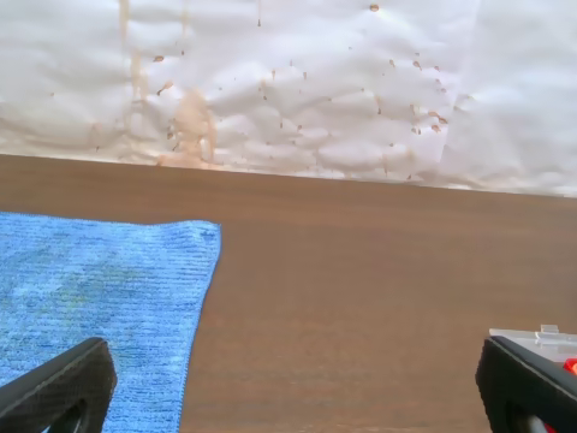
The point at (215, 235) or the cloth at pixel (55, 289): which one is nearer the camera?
cloth at pixel (55, 289)
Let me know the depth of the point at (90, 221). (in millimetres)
438
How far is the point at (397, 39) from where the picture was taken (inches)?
21.0
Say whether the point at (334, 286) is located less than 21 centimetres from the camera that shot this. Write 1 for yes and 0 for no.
0
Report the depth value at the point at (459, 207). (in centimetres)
56.8
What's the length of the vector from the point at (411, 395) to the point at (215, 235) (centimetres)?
24.9
